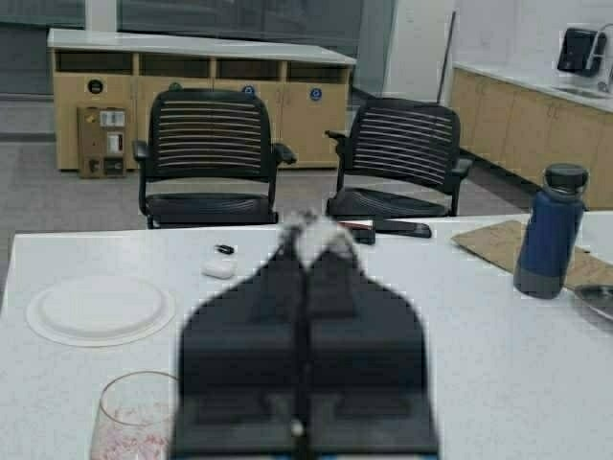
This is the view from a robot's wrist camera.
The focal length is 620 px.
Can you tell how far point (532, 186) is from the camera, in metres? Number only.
4.36

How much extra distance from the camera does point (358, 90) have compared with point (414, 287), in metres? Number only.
5.00

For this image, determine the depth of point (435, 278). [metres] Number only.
1.13

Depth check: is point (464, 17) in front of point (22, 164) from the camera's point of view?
no

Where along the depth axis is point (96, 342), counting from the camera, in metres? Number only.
0.84

